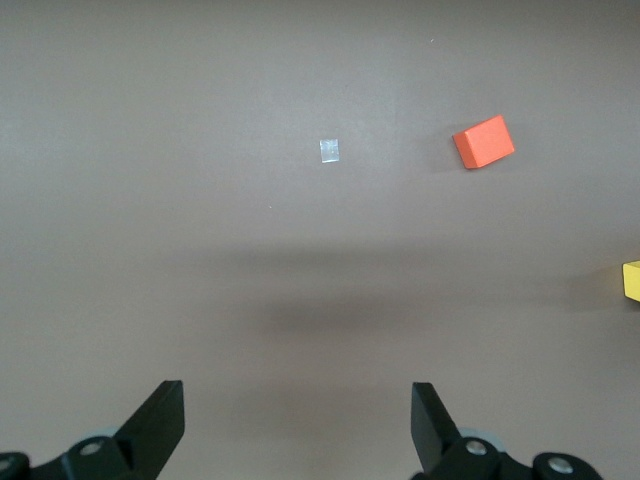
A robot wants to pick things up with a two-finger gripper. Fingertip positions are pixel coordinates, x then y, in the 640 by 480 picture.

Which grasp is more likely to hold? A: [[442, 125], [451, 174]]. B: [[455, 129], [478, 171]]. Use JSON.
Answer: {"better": "B", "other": "slips"}

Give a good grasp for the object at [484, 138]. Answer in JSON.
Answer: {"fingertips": [[476, 116], [492, 166]]}

